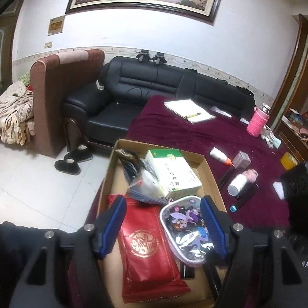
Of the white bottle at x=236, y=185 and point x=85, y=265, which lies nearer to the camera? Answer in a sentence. Point x=85, y=265 is the nearer one.
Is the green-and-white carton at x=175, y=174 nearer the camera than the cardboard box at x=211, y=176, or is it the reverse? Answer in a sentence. It's the green-and-white carton.
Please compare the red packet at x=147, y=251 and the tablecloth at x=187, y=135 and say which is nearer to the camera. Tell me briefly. The red packet.
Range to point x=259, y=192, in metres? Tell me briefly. About 0.324 metres from the camera.
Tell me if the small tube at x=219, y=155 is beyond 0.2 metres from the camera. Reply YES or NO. YES
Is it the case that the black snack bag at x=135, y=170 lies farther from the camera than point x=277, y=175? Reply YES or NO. NO
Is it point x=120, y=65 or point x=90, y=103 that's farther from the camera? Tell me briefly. Looks like point x=120, y=65.
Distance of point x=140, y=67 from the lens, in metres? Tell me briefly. Roughly 1.288 metres from the viewpoint.
